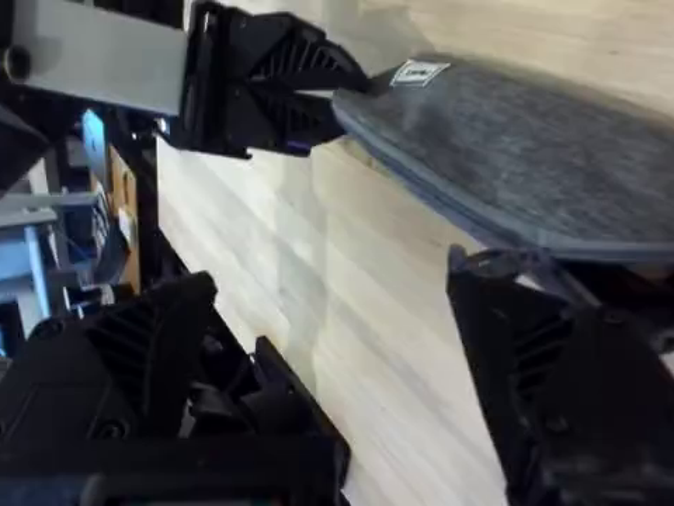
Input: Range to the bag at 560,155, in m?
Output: 0.215 m
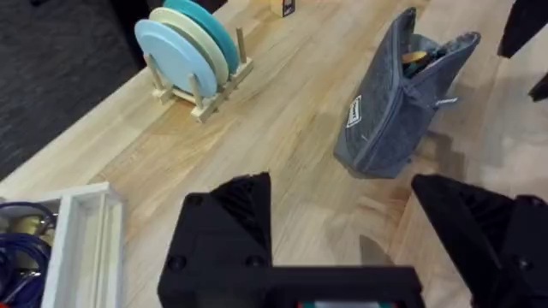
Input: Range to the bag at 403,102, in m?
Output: 0.308 m
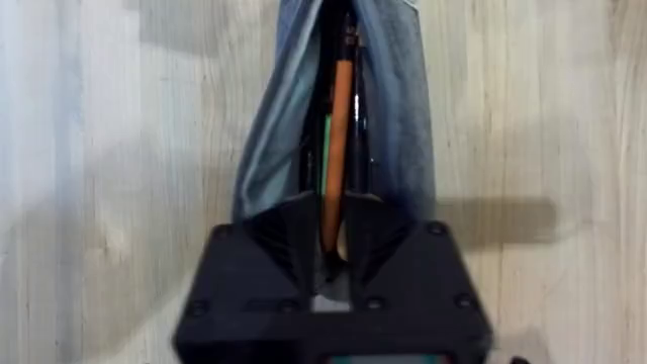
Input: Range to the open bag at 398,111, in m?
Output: 0.186 m
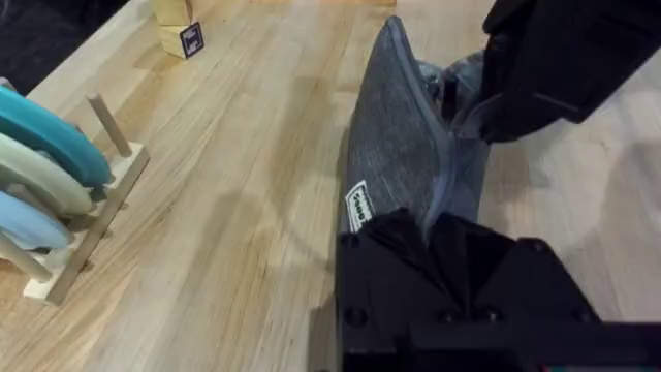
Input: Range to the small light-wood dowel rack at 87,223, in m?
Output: 0.250 m
